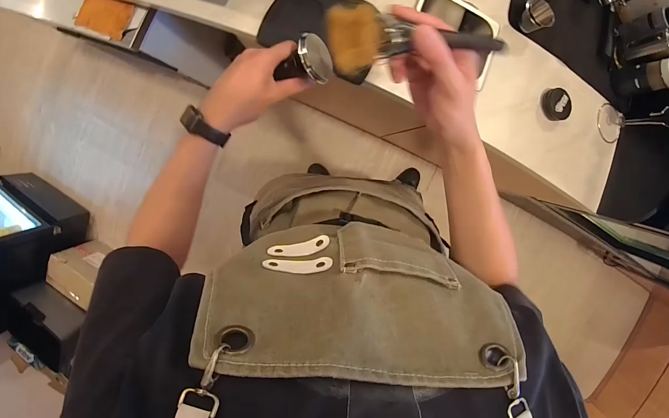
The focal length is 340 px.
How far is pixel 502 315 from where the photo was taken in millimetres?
257

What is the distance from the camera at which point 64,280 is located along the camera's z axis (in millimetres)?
1062

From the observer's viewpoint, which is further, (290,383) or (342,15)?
(342,15)

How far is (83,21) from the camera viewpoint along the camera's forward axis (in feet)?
1.848

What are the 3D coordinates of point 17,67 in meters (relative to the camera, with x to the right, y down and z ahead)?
(-1.811, -0.771, 1.184)

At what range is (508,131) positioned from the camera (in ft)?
1.928

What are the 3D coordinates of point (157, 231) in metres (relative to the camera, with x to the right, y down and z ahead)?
(-0.197, 0.030, 0.345)

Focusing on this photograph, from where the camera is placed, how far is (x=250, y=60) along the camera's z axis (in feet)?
1.125

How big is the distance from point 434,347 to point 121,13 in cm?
82.6

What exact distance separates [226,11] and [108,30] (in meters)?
0.331

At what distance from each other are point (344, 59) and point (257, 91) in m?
0.147

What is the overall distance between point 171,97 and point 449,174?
1.404 metres

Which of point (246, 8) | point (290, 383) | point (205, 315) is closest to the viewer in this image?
point (290, 383)

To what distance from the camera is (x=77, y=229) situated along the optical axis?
1.324m

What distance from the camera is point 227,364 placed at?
0.621ft

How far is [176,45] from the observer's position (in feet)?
2.596

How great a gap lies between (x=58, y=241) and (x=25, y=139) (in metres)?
0.780

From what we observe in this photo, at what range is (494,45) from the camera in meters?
0.545

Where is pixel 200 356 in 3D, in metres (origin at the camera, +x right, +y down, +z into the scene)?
(-0.083, 0.099, 0.194)

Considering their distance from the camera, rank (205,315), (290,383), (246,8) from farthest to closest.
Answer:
(246,8) → (205,315) → (290,383)

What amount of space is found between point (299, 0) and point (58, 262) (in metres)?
1.397
